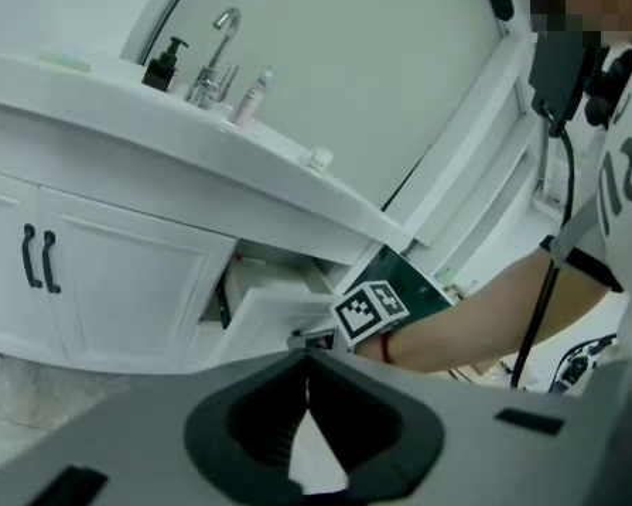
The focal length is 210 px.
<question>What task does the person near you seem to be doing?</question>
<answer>Opening or closing bathroom vanity storage</answer>
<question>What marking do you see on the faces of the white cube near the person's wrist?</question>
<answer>The cube's faces carry black-and-white square marker patterns.</answer>
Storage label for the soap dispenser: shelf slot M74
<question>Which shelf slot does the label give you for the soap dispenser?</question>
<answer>The label says the soap dispenser goes in shelf slot M74.</answer>
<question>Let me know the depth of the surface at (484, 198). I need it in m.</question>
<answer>1.755 m.</answer>
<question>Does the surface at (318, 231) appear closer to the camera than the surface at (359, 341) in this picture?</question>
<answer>No.</answer>
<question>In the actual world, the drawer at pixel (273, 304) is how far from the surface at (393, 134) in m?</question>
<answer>1.191 m.</answer>
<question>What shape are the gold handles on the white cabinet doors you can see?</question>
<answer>The handles are black, not gold; they're curved bars.</answer>
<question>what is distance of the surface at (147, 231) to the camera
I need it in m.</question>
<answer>0.242 m.</answer>
